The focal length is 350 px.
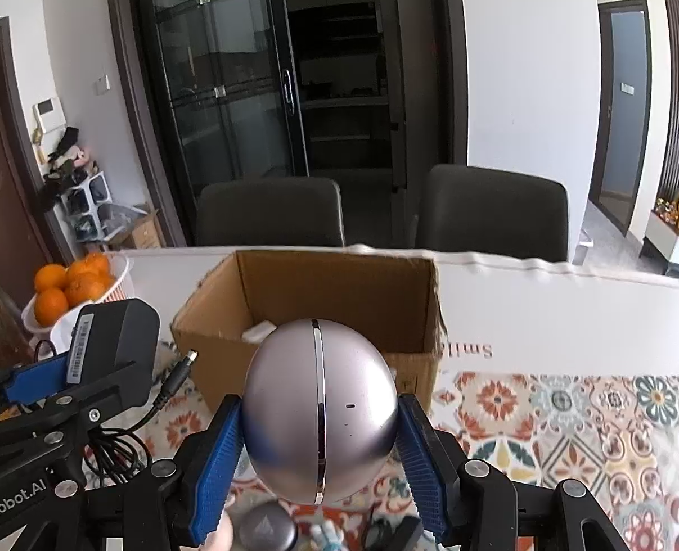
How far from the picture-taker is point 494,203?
0.767m

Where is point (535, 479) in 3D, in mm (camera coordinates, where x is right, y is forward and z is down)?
(212, 275, 206)

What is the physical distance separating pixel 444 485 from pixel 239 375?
25.8 cm

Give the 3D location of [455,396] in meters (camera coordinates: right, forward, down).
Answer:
(0.141, 0.383, 0.142)

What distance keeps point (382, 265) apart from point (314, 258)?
7.6 centimetres

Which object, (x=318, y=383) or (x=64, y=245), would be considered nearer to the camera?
(x=318, y=383)

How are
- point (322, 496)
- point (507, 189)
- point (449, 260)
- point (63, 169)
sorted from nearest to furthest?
point (322, 496) < point (449, 260) < point (507, 189) < point (63, 169)

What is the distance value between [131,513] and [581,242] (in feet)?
7.048

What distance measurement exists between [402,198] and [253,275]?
1.438 meters

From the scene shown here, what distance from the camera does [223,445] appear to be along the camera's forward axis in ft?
0.266

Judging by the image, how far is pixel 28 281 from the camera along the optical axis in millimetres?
1480

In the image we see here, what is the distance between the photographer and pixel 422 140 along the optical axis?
1530 millimetres

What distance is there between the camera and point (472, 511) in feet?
0.192

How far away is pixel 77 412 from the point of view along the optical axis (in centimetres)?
8.9

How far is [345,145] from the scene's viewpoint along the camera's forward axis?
3.277 m

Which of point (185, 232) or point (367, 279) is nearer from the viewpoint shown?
point (367, 279)

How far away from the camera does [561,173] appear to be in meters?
1.245
